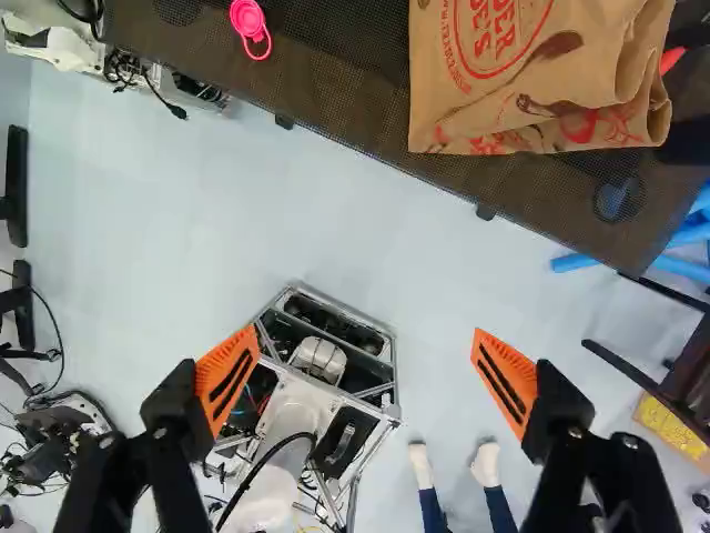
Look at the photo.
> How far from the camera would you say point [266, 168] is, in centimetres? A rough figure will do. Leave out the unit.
112
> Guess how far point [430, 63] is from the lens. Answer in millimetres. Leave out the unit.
377
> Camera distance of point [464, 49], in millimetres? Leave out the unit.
330
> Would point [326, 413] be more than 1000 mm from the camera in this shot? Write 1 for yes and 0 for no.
0
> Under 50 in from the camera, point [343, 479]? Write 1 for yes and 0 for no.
1
